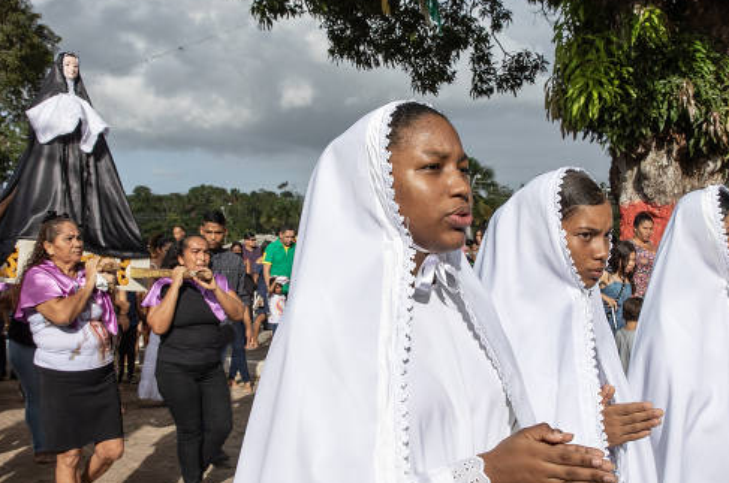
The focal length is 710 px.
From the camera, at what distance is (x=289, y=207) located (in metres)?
62.0

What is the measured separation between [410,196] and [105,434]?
3755mm

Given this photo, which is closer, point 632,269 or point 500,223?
point 500,223

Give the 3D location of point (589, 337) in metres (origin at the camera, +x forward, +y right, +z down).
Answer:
(2.66, 0.86, 0.37)

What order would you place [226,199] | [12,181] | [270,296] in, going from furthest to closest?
1. [226,199]
2. [270,296]
3. [12,181]

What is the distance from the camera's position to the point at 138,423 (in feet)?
26.3

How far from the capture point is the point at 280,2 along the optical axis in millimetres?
13531

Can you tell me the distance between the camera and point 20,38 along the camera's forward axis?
27.7 m

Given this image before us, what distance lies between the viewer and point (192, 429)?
5039mm

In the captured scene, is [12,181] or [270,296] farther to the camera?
[270,296]

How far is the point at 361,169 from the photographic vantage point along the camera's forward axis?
1673mm

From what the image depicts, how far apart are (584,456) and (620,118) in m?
9.34

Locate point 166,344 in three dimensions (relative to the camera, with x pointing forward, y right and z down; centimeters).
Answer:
(509, -139, 73)

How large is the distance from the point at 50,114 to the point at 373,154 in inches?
191

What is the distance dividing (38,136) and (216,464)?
9.76ft

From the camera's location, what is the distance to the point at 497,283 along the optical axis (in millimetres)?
2971

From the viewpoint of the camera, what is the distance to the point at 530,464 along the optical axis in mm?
1469

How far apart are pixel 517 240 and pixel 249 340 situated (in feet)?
34.3

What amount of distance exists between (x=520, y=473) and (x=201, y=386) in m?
4.02

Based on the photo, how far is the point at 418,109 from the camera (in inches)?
68.3

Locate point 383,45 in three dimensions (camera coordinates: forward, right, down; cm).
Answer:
(1490, 42, -408)

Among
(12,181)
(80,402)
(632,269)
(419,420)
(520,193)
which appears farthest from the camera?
(632,269)

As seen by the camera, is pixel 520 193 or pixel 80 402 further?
pixel 80 402
